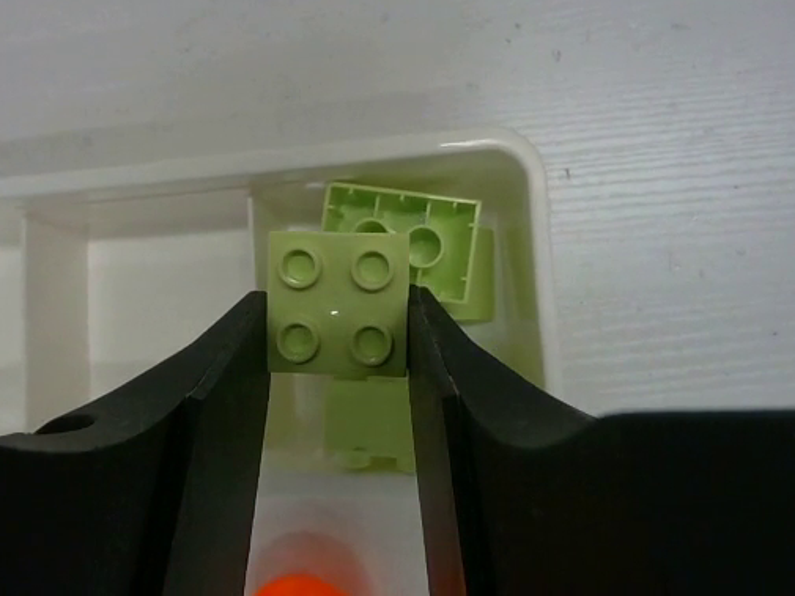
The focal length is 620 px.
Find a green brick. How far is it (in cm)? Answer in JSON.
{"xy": [336, 285], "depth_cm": 13.8}
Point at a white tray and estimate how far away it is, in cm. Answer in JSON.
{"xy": [81, 280], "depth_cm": 24.7}
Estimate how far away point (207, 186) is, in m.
0.194
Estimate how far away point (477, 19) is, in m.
0.237
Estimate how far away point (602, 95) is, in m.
0.225
